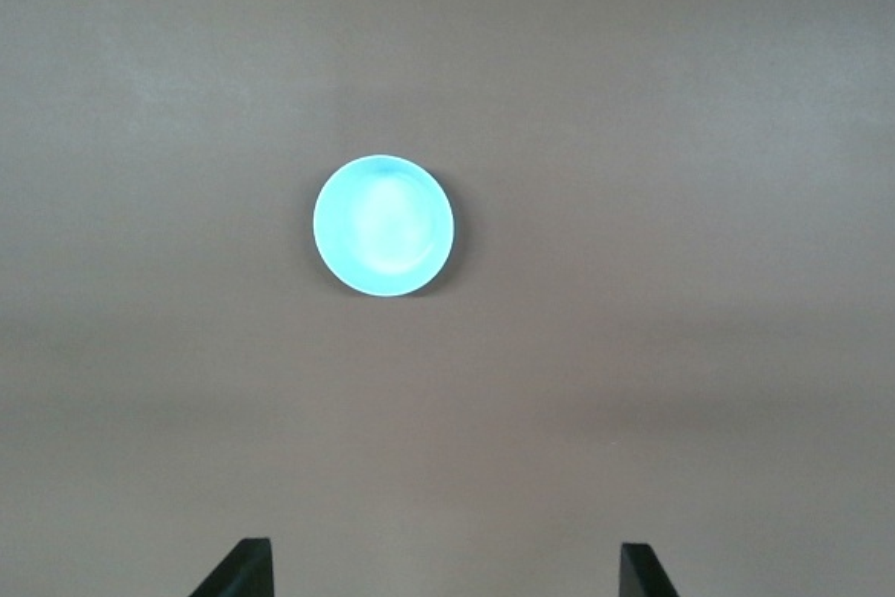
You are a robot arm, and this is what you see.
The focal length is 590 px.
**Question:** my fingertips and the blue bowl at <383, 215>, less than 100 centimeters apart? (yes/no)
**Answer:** Yes.

